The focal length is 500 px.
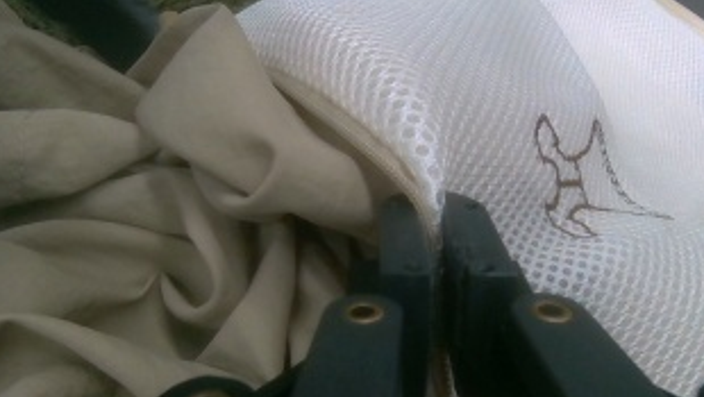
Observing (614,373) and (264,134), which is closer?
(614,373)

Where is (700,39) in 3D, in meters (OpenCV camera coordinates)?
(0.251, -0.115, 0.339)

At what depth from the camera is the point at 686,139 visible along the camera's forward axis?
0.303 meters

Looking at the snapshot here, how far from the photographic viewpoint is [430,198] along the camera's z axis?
0.333ft

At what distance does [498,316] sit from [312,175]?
50 mm

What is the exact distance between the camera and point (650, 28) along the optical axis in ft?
1.125

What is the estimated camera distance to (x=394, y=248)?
8.6 centimetres

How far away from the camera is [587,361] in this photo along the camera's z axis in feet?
0.193

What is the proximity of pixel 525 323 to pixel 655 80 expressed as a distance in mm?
328

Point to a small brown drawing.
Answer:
(577, 182)

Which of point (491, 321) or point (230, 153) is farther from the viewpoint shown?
point (230, 153)

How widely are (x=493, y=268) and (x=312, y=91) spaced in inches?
2.45

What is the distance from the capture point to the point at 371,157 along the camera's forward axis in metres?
0.109

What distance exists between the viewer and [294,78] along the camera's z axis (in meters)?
0.120

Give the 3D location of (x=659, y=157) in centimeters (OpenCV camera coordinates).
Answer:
(18.6, -2.5, 28.7)

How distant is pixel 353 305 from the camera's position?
0.235ft

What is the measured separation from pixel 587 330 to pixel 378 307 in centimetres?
2.9

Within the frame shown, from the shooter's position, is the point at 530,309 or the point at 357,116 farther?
the point at 357,116
